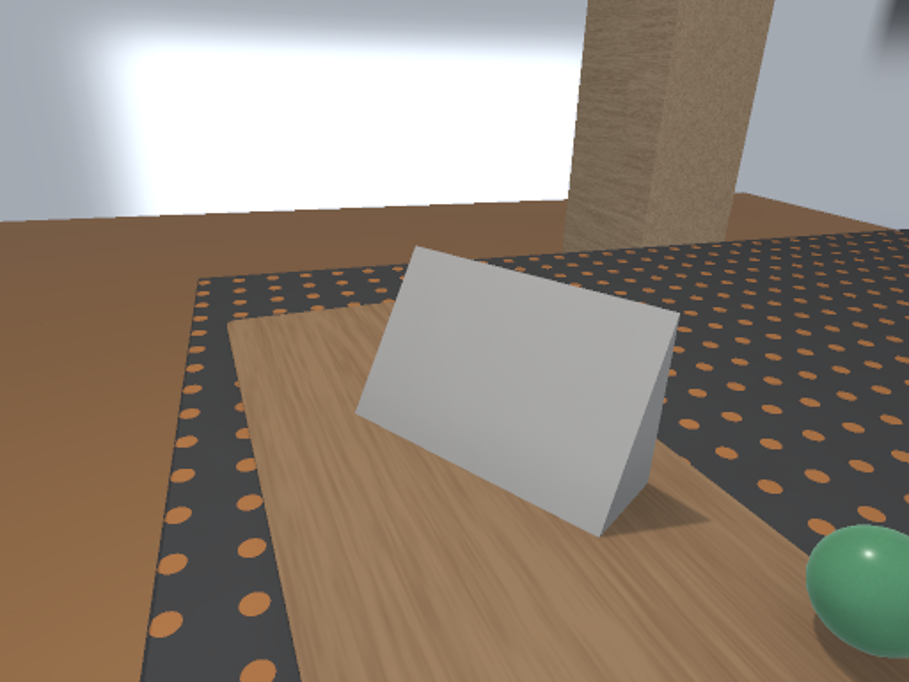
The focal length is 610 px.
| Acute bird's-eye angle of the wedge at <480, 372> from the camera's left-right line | 40° |
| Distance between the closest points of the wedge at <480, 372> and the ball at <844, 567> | 0.073 m |
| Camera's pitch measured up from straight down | 66° |
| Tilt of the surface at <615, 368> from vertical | 30° |
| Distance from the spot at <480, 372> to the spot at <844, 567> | 0.170 m |
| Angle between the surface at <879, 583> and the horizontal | 48° |
